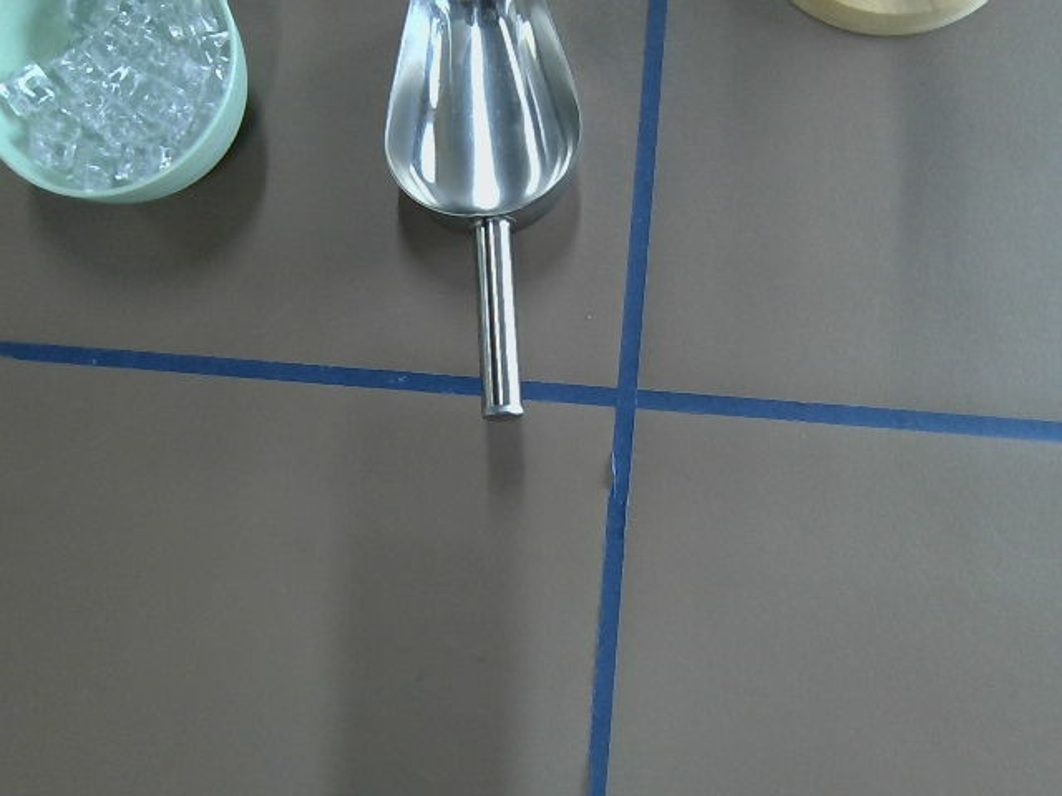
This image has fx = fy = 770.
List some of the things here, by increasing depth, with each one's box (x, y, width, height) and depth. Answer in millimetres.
- clear plastic ice cube: [118, 143, 56, 39], 381 mm
- clear plastic ice cube: [70, 146, 48, 46], 384 mm
- metal scoop: [385, 0, 196, 418], 388 mm
- clear plastic ice cube: [28, 109, 55, 63], 388 mm
- clear plastic ice cube: [0, 63, 56, 56], 391 mm
- light green bowl: [0, 0, 247, 204], 393 mm

